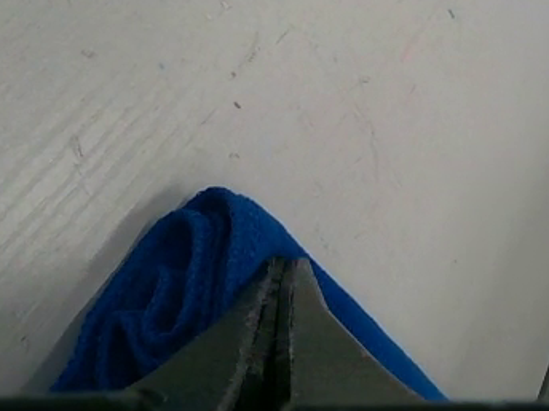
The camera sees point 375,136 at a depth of 8 inches.
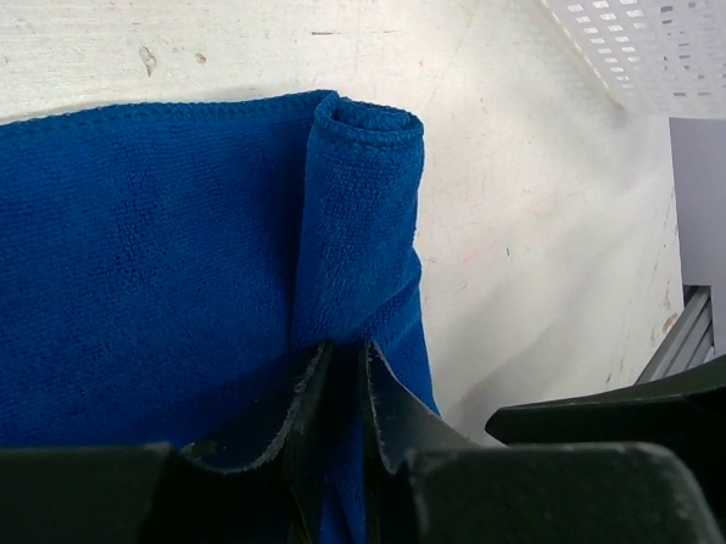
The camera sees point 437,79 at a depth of 8 inches.
